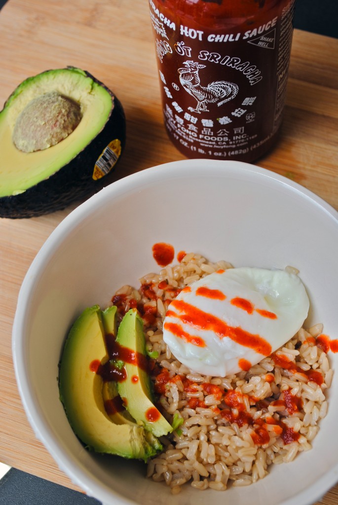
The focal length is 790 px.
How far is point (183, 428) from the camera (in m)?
0.377
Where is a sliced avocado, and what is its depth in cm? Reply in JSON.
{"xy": [90, 393], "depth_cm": 36.5}
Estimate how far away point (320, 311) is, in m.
0.399
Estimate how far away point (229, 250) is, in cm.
42.2
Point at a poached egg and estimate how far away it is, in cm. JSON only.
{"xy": [234, 318], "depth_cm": 38.5}
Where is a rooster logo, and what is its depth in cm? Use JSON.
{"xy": [203, 91], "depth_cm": 39.3}
